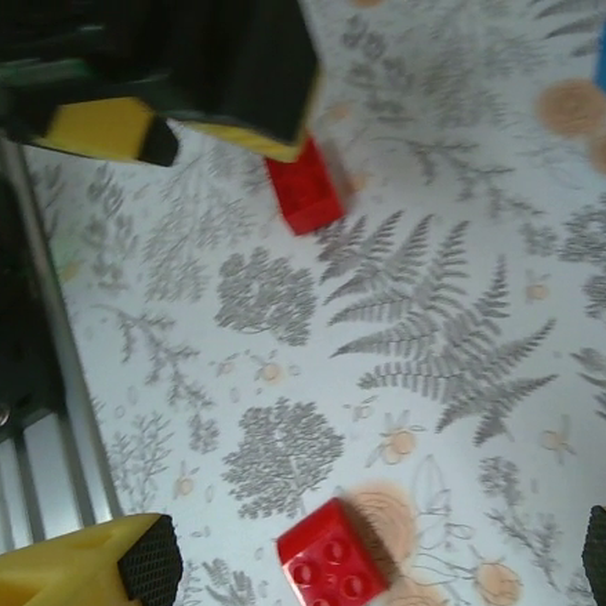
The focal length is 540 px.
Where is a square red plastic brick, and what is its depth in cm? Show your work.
Pixel: (329, 569)
Edge pixels: (293, 586), (363, 547)
Span in the image = sqrt((363 - 293)^2 + (586 - 547)^2) = 80 px
Real span: about 3.3 cm
Depth = focal length * real span / span in the image = 540 * 3.3 / 80 = 22.3 cm
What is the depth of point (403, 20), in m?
0.358
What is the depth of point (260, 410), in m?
0.280
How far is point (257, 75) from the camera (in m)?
0.170
